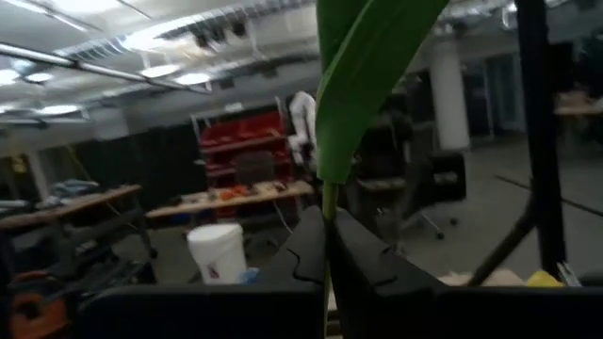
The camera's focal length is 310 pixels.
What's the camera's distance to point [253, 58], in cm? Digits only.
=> 438.2
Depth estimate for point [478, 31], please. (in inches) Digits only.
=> 196.0
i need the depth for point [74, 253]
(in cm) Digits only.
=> 302.6
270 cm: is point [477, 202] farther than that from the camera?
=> yes
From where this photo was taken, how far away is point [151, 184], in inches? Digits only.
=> 172.0
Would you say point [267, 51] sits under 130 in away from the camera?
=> no
